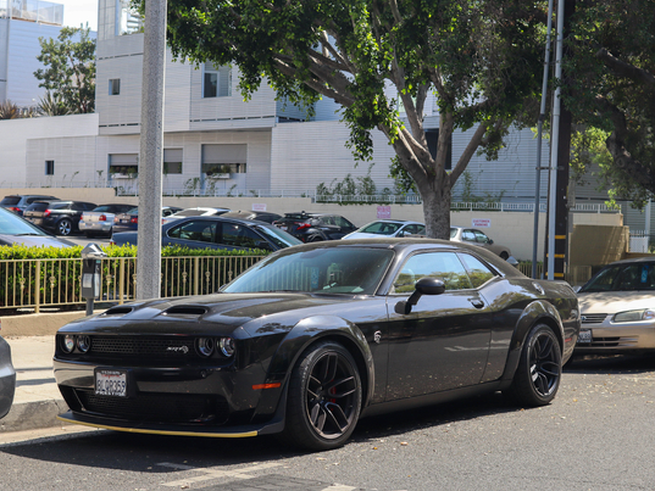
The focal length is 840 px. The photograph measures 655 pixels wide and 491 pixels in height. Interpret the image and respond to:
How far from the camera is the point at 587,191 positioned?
4020cm

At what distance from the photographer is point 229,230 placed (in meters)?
15.4

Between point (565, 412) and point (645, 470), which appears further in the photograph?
point (565, 412)

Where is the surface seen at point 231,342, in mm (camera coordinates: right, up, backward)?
(-622, -630, -5413)

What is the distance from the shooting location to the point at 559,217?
14.5 metres

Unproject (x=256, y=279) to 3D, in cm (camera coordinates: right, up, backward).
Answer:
(-60, -29, -711)

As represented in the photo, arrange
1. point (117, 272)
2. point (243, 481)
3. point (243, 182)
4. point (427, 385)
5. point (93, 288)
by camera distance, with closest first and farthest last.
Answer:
point (243, 481) < point (427, 385) < point (93, 288) < point (117, 272) < point (243, 182)

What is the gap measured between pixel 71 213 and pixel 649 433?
103 ft

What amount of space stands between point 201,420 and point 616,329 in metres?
7.02

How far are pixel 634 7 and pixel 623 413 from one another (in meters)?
9.82

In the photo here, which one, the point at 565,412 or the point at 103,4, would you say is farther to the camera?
the point at 103,4

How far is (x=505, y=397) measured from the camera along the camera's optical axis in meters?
7.81

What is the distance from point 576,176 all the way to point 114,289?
26791mm

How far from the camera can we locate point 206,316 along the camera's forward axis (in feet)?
18.6

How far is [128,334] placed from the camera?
5.68 m

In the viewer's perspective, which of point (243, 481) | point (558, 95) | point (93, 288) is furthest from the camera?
point (558, 95)

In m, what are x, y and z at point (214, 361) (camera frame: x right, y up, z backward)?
(-0.73, -0.75, -5.41)

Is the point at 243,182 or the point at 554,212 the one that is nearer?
the point at 554,212

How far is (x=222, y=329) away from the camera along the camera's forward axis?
215 inches

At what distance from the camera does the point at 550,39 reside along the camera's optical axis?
1518 cm

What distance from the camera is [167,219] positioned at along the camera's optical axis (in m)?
16.6

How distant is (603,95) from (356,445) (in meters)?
15.2

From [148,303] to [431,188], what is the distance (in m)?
11.5
